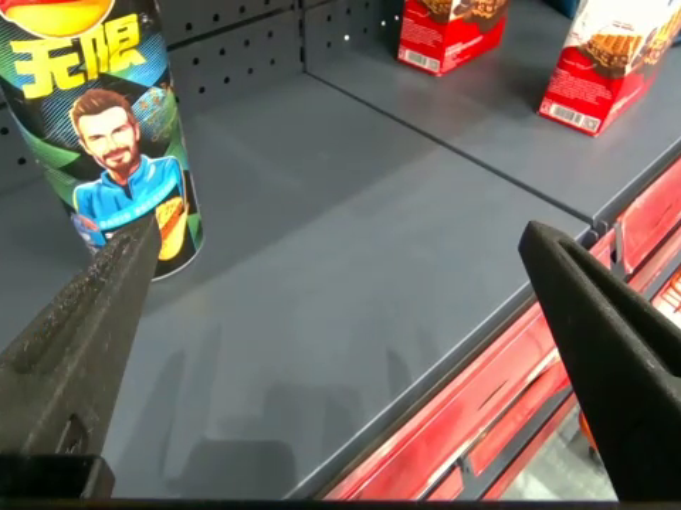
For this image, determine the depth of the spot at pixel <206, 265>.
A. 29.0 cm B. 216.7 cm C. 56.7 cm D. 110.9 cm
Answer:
A
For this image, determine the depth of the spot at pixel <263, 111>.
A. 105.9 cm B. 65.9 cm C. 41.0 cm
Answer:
C
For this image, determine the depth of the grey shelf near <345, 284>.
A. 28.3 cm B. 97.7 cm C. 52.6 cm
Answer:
A
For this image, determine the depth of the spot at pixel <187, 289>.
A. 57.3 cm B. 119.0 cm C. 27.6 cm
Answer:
C
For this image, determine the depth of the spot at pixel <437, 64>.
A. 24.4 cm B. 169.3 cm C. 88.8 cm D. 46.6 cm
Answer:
D
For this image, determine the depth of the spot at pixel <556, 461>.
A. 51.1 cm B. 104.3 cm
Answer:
B
